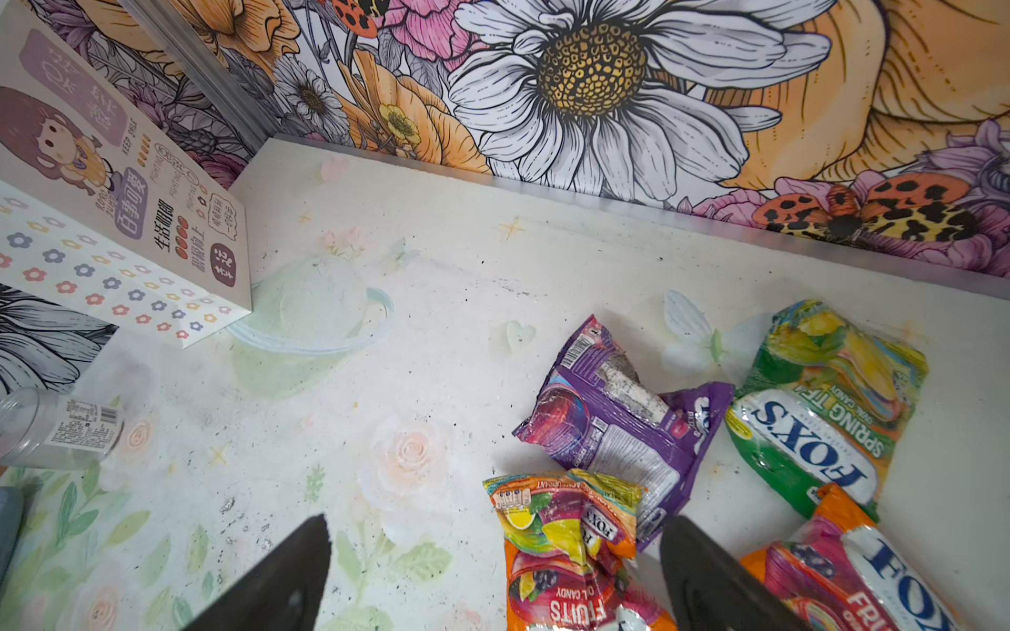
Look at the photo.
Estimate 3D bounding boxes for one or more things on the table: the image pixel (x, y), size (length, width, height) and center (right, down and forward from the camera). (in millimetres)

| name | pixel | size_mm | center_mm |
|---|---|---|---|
| green candy bag | [823, 399] | [149, 103, 65] | [244, 58, 271] |

